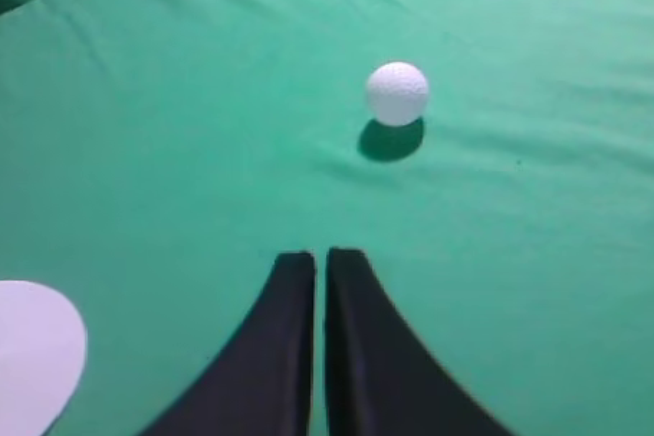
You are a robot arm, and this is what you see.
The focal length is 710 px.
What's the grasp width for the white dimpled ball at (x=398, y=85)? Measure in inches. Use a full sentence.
Width-wise, the white dimpled ball at (x=398, y=85) comes in at 1.5in.
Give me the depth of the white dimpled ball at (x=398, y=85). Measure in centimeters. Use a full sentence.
The depth of the white dimpled ball at (x=398, y=85) is 42.1cm.
